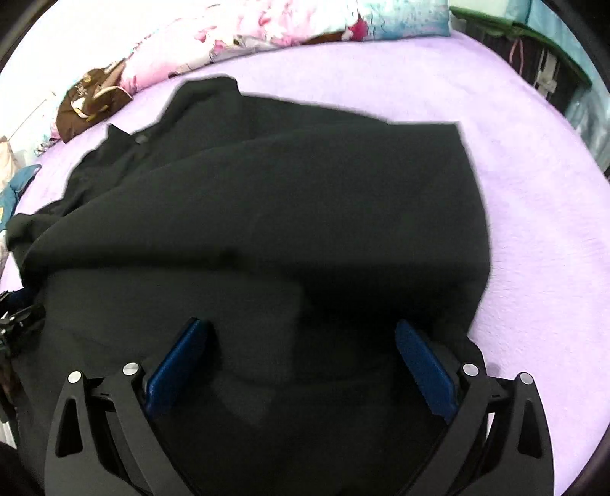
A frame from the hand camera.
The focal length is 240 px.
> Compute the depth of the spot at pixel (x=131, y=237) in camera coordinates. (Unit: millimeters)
109 millimeters
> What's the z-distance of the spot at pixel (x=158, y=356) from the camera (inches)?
2.9 inches
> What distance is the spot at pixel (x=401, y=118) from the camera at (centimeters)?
17.7 centimeters
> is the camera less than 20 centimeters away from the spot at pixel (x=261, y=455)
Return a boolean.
true
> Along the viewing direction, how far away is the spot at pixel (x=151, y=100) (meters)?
0.359 meters
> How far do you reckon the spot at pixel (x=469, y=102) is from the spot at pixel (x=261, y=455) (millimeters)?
346 millimeters
